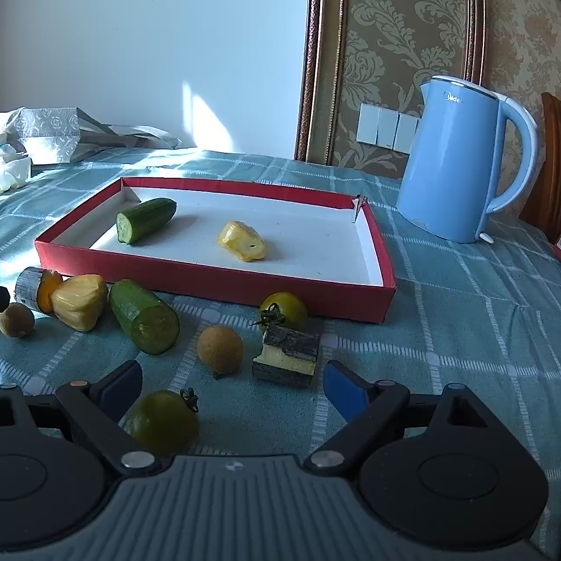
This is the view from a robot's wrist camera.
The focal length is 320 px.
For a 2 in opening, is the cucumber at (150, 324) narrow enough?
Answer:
yes
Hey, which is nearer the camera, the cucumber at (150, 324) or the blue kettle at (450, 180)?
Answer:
the cucumber
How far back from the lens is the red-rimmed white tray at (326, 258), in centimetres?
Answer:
approx. 31 cm
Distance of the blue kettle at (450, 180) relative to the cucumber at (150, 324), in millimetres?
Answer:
approx. 424 mm
